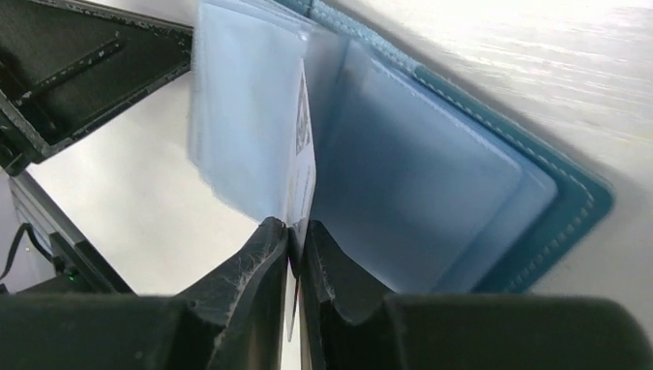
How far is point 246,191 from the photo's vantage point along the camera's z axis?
19.7cm

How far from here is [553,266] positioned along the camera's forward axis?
12.2 cm

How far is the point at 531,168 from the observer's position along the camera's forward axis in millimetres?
114

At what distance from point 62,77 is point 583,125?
0.18m

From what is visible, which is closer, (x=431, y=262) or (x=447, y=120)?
(x=447, y=120)

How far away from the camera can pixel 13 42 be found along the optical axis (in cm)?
15.1

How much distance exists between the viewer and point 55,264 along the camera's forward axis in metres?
0.48

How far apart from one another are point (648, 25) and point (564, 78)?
0.061ft

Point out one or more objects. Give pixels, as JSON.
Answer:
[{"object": "clear sleeves", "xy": [246, 110]}]

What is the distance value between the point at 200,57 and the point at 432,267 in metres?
0.13

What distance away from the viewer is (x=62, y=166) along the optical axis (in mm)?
409

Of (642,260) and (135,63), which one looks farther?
(135,63)

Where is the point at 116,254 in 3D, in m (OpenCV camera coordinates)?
(-0.192, 0.063, 0.369)

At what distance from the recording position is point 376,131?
0.474 ft

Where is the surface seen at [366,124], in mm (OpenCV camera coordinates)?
(14, -21, 146)

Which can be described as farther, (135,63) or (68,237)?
(68,237)

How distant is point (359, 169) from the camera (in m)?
0.15

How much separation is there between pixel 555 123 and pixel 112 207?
33.4 centimetres
